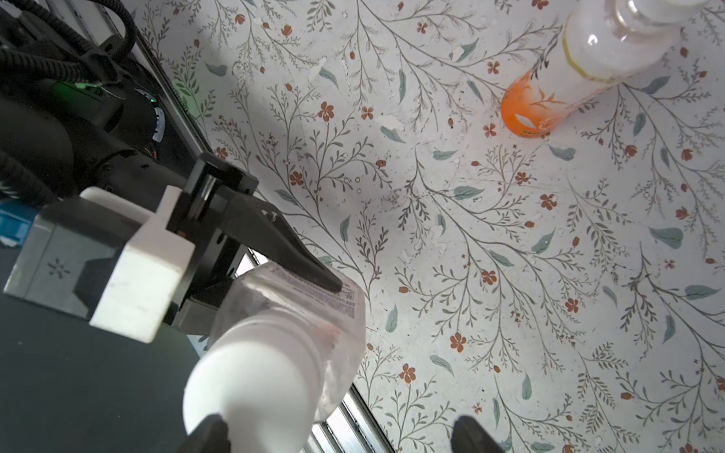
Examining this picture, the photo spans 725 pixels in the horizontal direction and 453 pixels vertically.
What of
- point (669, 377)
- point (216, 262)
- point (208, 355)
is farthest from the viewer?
point (669, 377)

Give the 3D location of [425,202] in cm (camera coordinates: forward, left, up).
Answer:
(37.5, -6.8, 2.4)

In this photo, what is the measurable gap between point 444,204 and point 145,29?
1.310 feet

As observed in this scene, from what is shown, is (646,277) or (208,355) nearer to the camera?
(208,355)

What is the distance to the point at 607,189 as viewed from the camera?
36.9cm

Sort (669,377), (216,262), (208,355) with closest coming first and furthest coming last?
1. (208,355)
2. (216,262)
3. (669,377)

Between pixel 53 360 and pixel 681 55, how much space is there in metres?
0.773

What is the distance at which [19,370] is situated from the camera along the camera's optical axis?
0.380 m

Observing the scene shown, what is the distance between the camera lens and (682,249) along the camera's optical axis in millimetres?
364

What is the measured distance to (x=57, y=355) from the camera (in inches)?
14.94

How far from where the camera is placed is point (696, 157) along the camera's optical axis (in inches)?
14.48

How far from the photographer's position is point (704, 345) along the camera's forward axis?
35.8 centimetres

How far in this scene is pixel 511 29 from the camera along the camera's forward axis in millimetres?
380

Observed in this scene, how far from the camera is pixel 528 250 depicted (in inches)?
14.51

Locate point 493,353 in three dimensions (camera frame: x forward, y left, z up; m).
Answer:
(0.364, -0.139, -0.129)

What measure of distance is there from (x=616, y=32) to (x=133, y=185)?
295mm

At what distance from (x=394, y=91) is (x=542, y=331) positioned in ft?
0.946

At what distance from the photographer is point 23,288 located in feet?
0.311

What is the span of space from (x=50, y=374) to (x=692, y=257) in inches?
28.93

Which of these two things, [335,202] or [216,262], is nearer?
[216,262]

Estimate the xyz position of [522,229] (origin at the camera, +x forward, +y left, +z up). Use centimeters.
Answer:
(37.0, -16.9, -0.4)

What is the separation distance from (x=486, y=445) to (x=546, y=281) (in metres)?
0.330

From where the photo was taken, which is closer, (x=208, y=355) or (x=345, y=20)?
(x=208, y=355)
